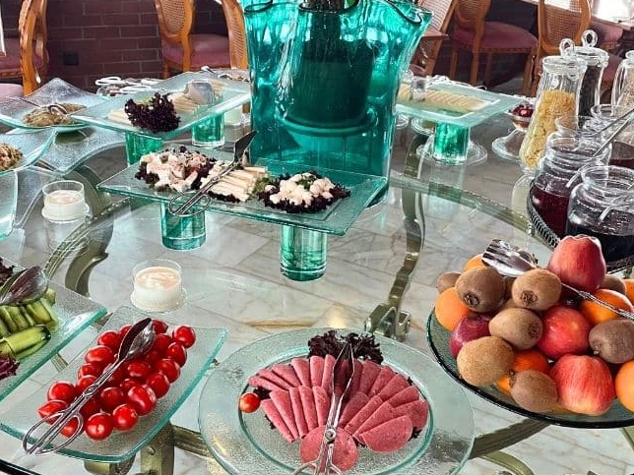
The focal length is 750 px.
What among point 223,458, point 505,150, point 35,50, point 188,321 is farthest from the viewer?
point 35,50

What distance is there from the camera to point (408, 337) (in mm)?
1160

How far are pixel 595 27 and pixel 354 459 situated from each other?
428cm

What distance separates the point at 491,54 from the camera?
4594 mm

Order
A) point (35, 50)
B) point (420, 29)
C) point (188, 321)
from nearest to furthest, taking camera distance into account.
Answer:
point (188, 321), point (420, 29), point (35, 50)

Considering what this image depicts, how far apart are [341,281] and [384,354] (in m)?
0.29

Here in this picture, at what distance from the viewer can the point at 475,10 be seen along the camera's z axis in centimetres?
429

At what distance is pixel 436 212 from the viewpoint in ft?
5.15

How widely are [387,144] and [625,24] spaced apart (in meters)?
2.76

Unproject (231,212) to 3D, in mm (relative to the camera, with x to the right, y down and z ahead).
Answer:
(-142, -41, 1242)

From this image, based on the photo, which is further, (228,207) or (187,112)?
(187,112)

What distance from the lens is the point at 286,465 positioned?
33.3 inches

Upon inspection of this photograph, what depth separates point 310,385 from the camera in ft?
3.06

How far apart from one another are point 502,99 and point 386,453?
1.22m

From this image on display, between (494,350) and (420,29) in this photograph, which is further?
(420,29)

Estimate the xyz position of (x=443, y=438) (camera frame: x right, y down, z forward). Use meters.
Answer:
(0.15, 0.24, 0.90)

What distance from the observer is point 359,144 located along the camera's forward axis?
147 cm

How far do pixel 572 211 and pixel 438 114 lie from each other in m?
0.55

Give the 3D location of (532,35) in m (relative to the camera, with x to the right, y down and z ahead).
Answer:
(1.28, -1.20, 4.52)

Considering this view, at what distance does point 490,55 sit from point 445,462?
160 inches

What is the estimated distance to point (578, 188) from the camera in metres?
1.21

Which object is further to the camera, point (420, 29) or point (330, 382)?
point (420, 29)

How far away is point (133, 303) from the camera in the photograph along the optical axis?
3.86 feet
